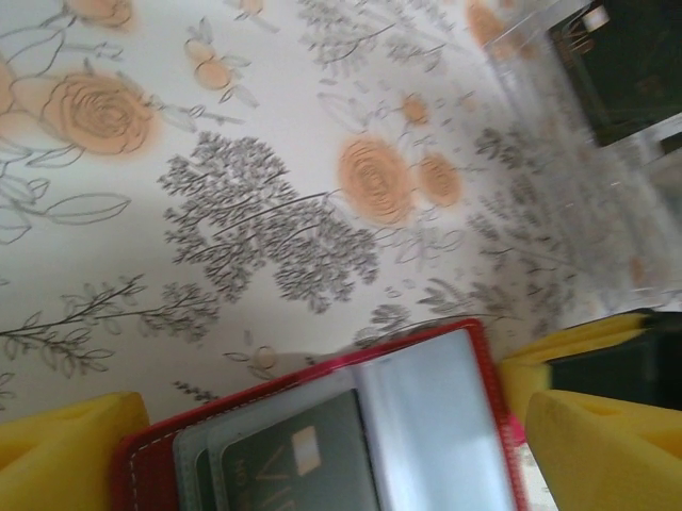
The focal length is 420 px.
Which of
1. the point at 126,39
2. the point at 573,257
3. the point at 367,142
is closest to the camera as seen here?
the point at 126,39

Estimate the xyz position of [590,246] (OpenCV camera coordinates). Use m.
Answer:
(0.169, -0.007, 0.283)

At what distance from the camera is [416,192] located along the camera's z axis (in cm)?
19.6

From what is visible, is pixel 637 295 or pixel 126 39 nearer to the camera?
pixel 126 39

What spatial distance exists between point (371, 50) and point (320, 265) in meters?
0.12

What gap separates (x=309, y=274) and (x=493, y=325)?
105 mm

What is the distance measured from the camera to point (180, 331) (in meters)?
0.12

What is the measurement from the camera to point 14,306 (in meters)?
0.10

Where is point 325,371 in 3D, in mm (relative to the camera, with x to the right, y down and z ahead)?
(-7, 40, 143)

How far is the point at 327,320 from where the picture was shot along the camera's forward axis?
0.497ft

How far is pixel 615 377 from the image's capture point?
0.14 meters

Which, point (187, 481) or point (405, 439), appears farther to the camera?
point (405, 439)

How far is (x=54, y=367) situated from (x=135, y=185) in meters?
0.06

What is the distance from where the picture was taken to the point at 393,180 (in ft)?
0.62

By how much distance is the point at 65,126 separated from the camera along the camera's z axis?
0.388 feet

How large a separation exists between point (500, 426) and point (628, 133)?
0.672 ft

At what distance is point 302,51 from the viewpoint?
0.18 m
